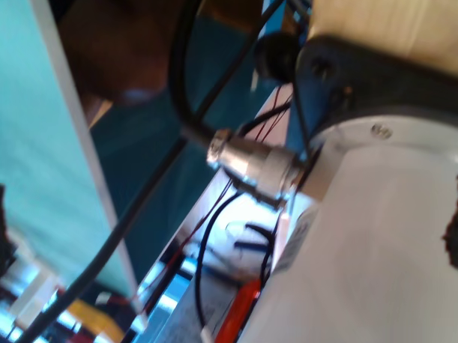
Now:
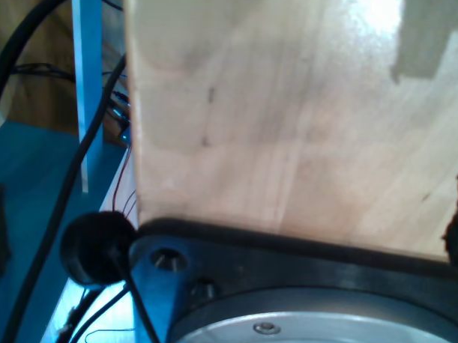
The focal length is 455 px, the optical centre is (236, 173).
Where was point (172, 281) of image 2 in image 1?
[322, 87]
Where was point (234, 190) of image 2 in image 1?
[381, 13]
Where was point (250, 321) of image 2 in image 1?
[371, 122]
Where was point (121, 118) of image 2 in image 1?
[301, 24]
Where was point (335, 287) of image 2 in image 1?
[443, 107]
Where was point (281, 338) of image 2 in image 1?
[391, 142]
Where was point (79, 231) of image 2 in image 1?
[267, 40]
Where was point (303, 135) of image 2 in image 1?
out of view
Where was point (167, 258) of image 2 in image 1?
[320, 68]
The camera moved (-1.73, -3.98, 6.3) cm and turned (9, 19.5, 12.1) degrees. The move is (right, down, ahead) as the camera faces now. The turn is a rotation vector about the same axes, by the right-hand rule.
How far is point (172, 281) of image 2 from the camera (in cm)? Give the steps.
Same point in image 1: (322, 87)
Lens distortion: small
With the camera's turn undone = (322, 87) rotated by (-9, -19.5, -12.1) degrees = (154, 160)
Parallax in y = 160 − 281 = -121 px
Pixels from centre = 160 − 173 = -13 px
Depth = (focal length × move down − pixels from centre × move ahead) ÷ parallax = (455 × (-3.98) − (-13) × 6.3) ÷ (-121) = (-1810.9 − (-81.9)) ÷ (-121) = -1729 ÷ (-121) = 14.3 cm
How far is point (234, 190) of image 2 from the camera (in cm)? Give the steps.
Same point in image 1: (381, 13)
Lens distortion: small
With the camera's turn undone = (381, 13) rotated by (-9, -19.5, -12.1) degrees = (193, 85)
Parallax in y = 85 − 190 = -105 px
Pixels from centre = 85 − 173 = -88 px
Depth = (focal length × move down − pixels from centre × move ahead) ÷ parallax = (455 × (-3.98) − (-88) × 6.3) ÷ (-105) = (-1810.9 − (-554.4)) ÷ (-105) = -1256.5 ÷ (-105) = 12.0 cm
